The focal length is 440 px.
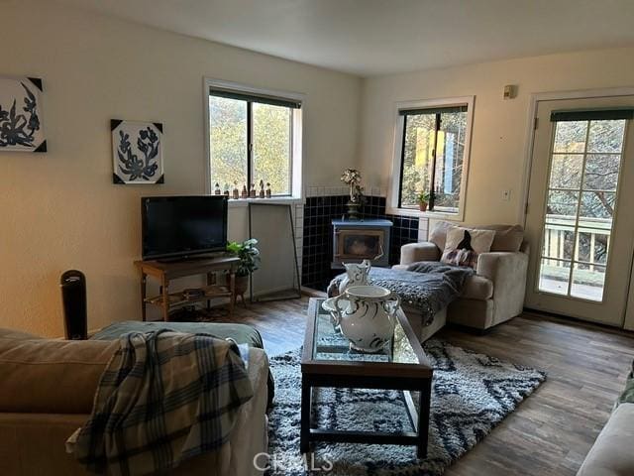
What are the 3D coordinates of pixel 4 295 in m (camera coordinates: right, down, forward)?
(-2.13, 0.39, 3.01)

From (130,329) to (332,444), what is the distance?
1.20 metres

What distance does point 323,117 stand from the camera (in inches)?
203

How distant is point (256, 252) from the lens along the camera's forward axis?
423 cm

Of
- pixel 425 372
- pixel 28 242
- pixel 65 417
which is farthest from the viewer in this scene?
pixel 28 242

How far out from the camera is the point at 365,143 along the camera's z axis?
18.4ft

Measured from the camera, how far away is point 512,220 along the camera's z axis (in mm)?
4445

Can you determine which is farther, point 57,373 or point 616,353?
point 616,353

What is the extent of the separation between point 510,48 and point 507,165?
1.11m

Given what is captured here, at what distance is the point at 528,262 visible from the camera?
14.3 ft

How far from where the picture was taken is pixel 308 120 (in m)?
4.99

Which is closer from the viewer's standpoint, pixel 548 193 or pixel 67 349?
pixel 67 349

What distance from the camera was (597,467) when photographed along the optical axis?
1.35 meters

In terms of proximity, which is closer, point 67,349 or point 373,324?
point 67,349

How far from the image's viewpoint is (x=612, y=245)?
3.93 m

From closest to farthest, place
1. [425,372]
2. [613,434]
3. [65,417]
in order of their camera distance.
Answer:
1. [65,417]
2. [613,434]
3. [425,372]

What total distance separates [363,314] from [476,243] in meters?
2.50

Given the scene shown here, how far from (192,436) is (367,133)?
16.1 feet

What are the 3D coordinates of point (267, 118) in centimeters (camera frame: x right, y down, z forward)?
(-52, -126, 465)

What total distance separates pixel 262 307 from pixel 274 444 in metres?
2.22

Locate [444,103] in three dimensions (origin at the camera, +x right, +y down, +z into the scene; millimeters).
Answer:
(1394, -1470, 4832)

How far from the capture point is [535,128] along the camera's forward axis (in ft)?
14.0

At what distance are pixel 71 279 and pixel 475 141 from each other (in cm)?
394
